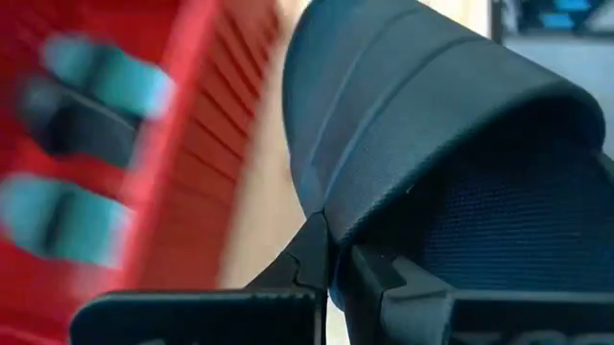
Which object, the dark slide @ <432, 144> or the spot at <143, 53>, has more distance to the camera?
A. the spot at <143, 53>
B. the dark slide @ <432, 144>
A

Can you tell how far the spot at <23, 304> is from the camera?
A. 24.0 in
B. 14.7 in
B

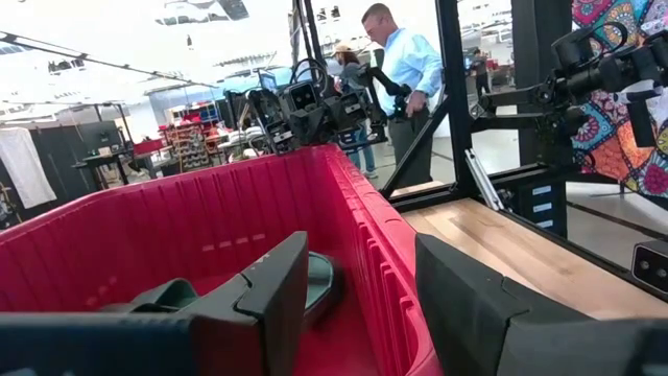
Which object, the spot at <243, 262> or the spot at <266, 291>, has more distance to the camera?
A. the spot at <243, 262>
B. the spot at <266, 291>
A

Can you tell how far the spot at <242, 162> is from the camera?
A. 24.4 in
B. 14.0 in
A

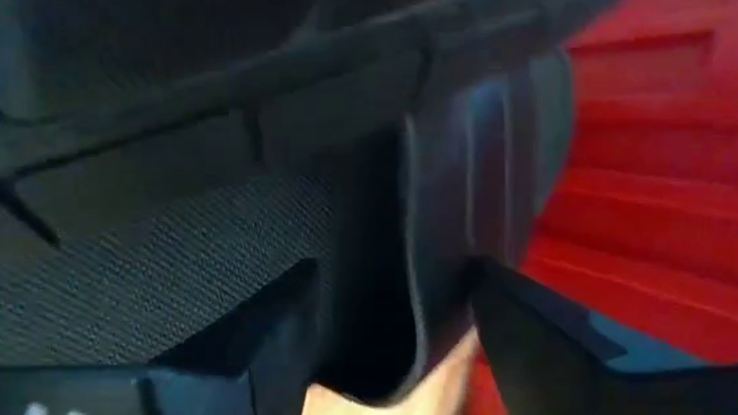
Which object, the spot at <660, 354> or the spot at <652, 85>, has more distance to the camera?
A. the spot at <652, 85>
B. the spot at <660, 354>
A

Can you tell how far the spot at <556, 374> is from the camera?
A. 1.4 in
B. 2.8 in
B

